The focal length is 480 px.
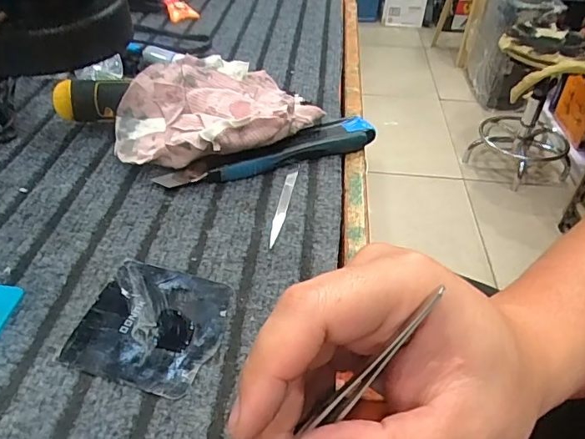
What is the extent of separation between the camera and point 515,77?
2.076 metres

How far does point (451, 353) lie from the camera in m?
0.171

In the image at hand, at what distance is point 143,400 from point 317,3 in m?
0.641

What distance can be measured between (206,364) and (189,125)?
0.710 ft

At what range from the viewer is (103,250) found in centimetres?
31.1

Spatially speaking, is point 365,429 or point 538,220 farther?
point 538,220

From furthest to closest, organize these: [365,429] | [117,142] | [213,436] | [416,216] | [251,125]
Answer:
1. [416,216]
2. [117,142]
3. [251,125]
4. [213,436]
5. [365,429]

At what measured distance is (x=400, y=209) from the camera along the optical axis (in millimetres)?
1580

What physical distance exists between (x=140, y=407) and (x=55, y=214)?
0.169m

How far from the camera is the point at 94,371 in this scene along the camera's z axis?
0.245 meters

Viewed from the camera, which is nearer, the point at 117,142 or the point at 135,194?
the point at 135,194

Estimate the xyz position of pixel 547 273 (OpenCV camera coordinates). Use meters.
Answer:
(0.143, 0.030, 0.276)

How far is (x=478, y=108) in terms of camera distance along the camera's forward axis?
7.190 feet

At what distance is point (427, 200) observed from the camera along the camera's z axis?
1.644 meters

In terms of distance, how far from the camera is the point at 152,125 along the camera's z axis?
0.404m

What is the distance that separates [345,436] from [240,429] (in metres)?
0.035

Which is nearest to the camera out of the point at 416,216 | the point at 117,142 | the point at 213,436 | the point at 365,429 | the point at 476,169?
the point at 365,429

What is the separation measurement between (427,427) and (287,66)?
1.474 feet

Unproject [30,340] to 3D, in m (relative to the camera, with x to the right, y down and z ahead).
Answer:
(-0.143, 0.066, 0.258)

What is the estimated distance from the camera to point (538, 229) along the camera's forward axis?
157.7cm

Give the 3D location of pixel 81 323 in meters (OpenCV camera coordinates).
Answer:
(-0.119, 0.058, 0.267)

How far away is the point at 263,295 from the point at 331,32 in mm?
446

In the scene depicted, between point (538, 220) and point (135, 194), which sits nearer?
point (135, 194)
